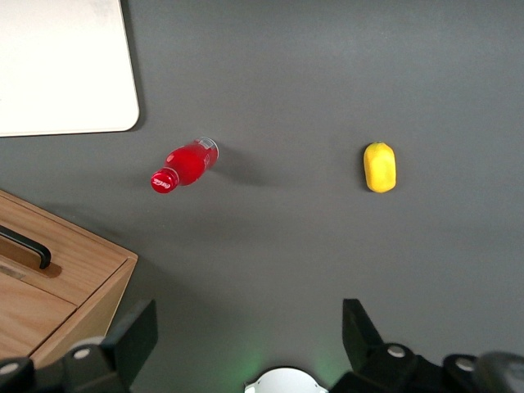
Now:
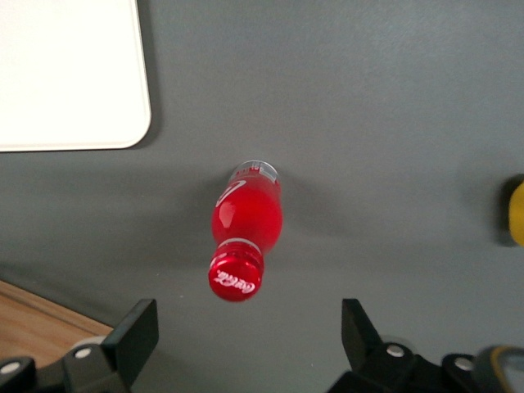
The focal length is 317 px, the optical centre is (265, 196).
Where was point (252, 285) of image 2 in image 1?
[169, 185]
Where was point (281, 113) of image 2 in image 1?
[215, 107]
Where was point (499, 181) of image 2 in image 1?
[361, 145]
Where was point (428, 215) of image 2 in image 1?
[315, 170]
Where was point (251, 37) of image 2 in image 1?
[194, 62]
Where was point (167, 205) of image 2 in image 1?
[151, 165]
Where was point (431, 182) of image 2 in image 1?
[314, 148]
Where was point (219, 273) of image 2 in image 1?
[154, 179]
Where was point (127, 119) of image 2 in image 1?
[125, 113]
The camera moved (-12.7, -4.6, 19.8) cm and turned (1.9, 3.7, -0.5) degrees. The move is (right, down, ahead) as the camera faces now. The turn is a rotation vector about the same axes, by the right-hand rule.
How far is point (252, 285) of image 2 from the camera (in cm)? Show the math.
Match in image 1: (169, 185)
Lens distortion: small
With the camera's turn undone = (169, 185) rotated by (-1.9, -3.7, 0.5) degrees = (146, 194)
Shift in x = 146 − 252 = -106 px
Pixels from centre = 146 − 265 = -119 px
Depth = (focal length × move right − pixels from centre × move ahead) / shift = (317 × (-12.7) − (-119) × 19.8) / (-106) = (-4025.9 − (-2356.2)) / (-106) = -1669.7 / (-106) = 15.8 cm
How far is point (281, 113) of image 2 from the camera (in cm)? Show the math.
Match in image 1: (215, 107)
Lens distortion: small
With the camera's turn undone = (215, 107) rotated by (-1.9, -3.7, 0.5) degrees = (195, 117)
Shift in x = 195 − 281 = -86 px
Pixels from centre = 195 − 265 = -70 px
Depth = (focal length × move right − pixels from centre × move ahead) / shift = (317 × (-12.7) − (-70) × 19.8) / (-86) = (-4025.9 − (-1386)) / (-86) = -2639.9 / (-86) = 30.7 cm
